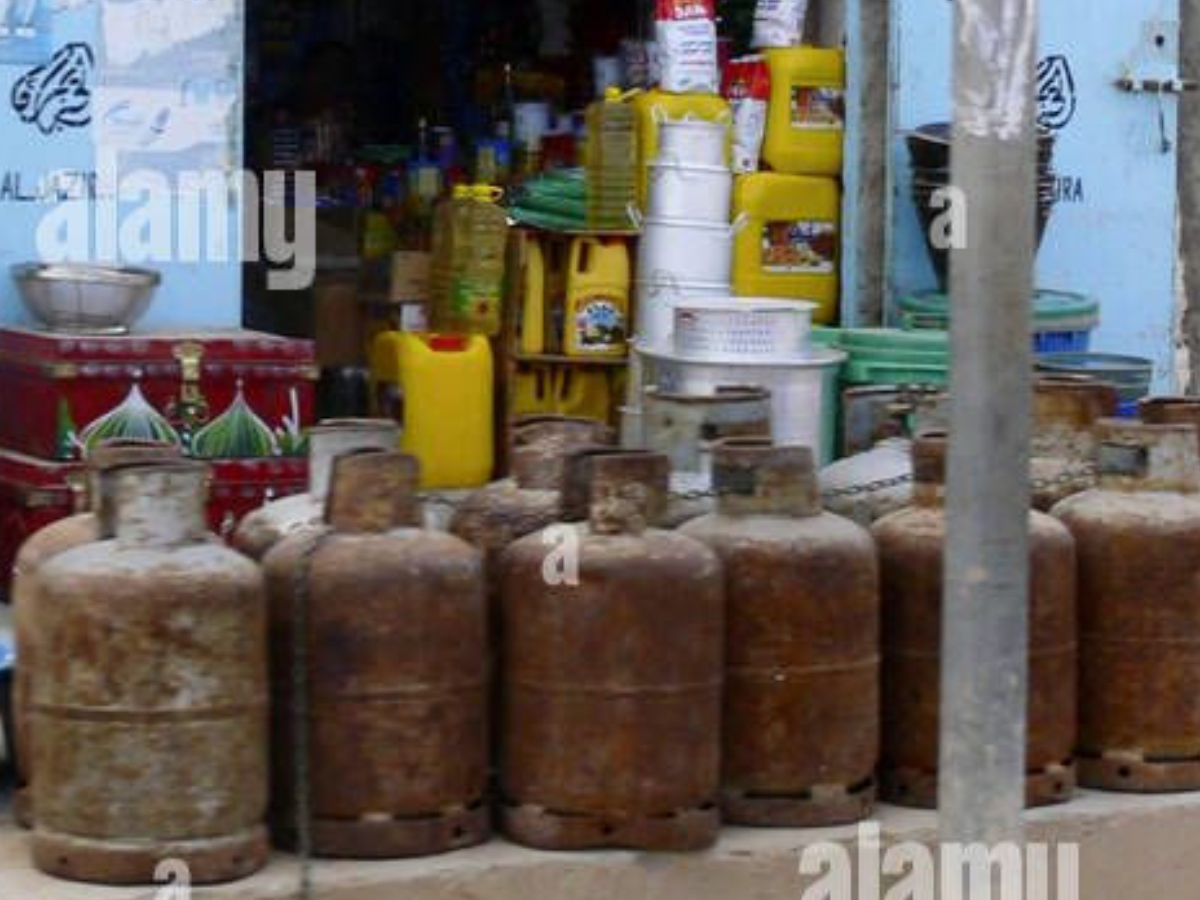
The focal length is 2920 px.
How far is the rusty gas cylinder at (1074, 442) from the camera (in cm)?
613.3
